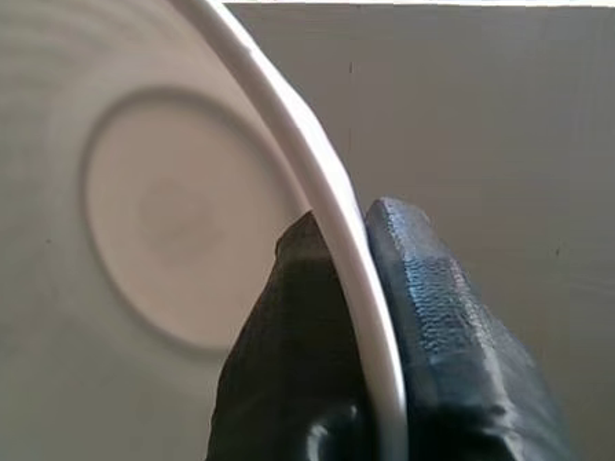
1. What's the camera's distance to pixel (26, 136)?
14.2 centimeters.
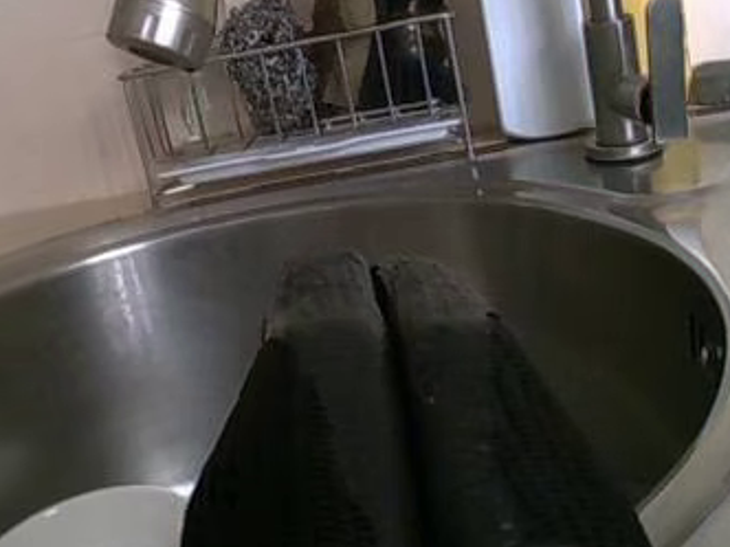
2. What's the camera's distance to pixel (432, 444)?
6.8 centimeters.
